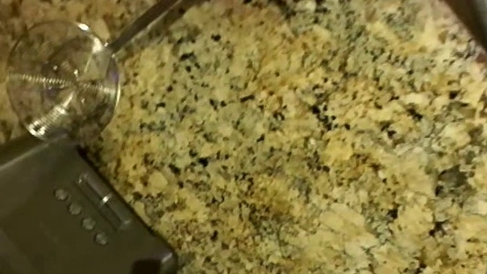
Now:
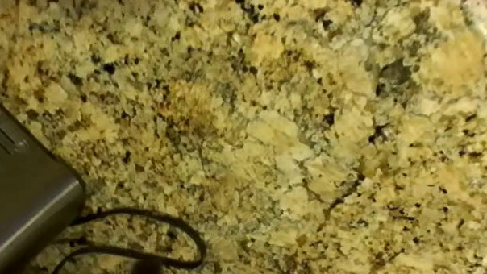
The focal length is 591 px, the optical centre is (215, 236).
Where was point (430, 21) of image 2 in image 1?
[483, 135]
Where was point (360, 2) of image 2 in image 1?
[421, 117]
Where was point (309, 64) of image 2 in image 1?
[375, 166]
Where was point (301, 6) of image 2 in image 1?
[369, 118]
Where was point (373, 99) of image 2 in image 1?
[433, 198]
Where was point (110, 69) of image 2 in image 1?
[204, 162]
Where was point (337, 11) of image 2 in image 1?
[400, 124]
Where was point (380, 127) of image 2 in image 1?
[439, 223]
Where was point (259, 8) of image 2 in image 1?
[332, 118]
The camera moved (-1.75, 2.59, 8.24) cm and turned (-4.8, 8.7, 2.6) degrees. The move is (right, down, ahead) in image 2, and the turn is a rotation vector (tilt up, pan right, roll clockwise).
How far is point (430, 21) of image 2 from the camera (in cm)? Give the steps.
In image 1: (483, 135)
Lens distortion: small
Without the rotation = (483, 135) rotated by (4.8, -8.7, -2.6) degrees = (379, 80)
Shift in y = 80 − 21 = 59 px
Pixels from centre = 80 − 236 = -156 px
Depth = (focal length × move down − pixels from centre × move ahead) ÷ shift = (591 × 2.59 − (-156) × 8.24) ÷ 59 = (1530.69 − (-1285.44)) ÷ 59 = 2816.13 ÷ 59 = 47.7 cm
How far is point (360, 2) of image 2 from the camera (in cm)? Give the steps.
In image 1: (421, 117)
Lens distortion: small
Without the rotation = (421, 117) rotated by (4.8, -8.7, -2.6) degrees = (321, 63)
Shift in y = 63 − 2 = 61 px
Pixels from centre = 63 − 236 = -173 px
Depth = (focal length × move down − pixels from centre × move ahead) ÷ shift = (591 × 2.59 − (-173) × 8.24) ÷ 61 = (1530.69 − (-1425.52)) ÷ 61 = 2956.21 ÷ 61 = 48.5 cm
